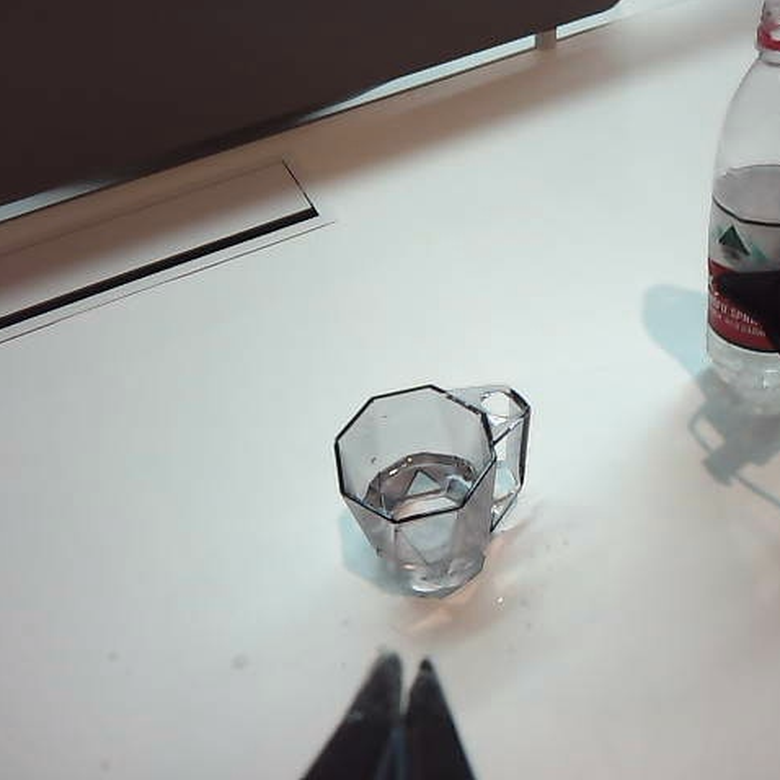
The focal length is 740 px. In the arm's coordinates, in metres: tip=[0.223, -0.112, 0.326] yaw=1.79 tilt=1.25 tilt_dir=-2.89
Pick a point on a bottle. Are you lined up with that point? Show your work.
Bottle: at (775, 188)
Going straight down, the gripper lands: below the image
Error right in the image ~ 0.145 m
Error up in the image ~ 0.296 m
Image right, in the arm's axes = (cos(yaw), sin(yaw)) = (cos(1.79), sin(1.79)) = (-0.217, 0.976)
Image up, in the arm's axes = (-sin(yaw), cos(yaw)) = (-0.976, -0.217)
Move = error right * image right + error up * image up = 0.145 * (-0.217, 0.976) + 0.296 * (-0.976, -0.217) = (-0.320, 0.077) m
New position = tip + move = (0.223, -0.112) + (-0.320, 0.077) = (-0.097, -0.035) m
Length of the move = sqrt((-0.320)**2 + 0.077**2) = 0.329 m
Lined up (within 0.02 m)? 0.329 >= 0.02, so no
